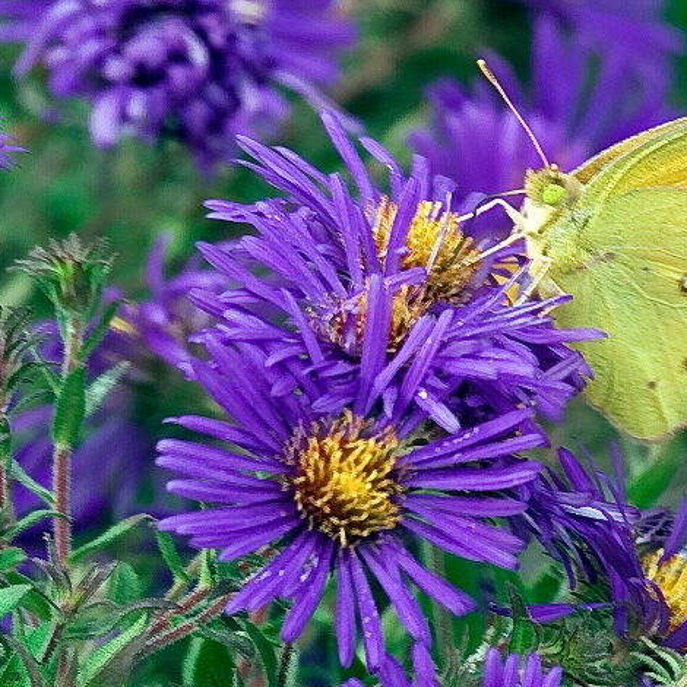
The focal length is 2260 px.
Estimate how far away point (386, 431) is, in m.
0.149
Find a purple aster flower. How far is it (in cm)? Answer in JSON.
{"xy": [385, 297], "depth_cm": 15.0}
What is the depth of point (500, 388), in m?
0.149
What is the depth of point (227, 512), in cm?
14.2
